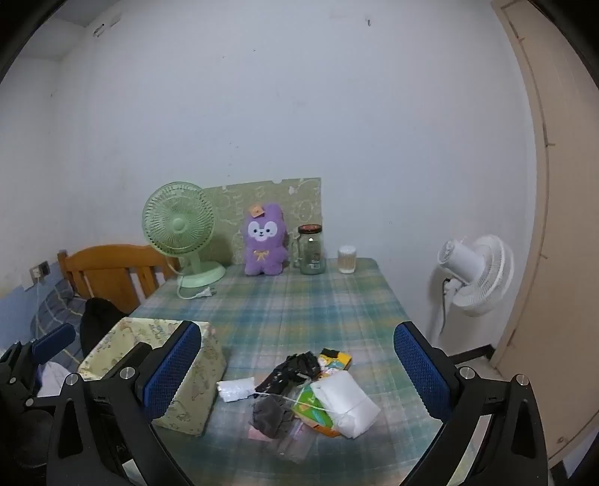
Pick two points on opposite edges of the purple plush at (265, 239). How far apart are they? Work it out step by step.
Physical size ~ 12.3 cm
Edge pixels: (244, 241), (284, 238)
Size in the image = sqrt((284 - 244)**2 + (241 - 238)**2) = 40 px
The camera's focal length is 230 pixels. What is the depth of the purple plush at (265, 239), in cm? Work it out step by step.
Depth = focal length * physical size / size in the image = 230 * 12.3 / 40 = 70.7 cm
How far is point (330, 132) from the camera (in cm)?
64.7
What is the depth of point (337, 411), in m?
0.220
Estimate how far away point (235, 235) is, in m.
0.784
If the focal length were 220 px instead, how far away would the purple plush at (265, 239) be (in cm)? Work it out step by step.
Depth = focal length * physical size / size in the image = 220 * 12.3 / 40 = 67.7 cm
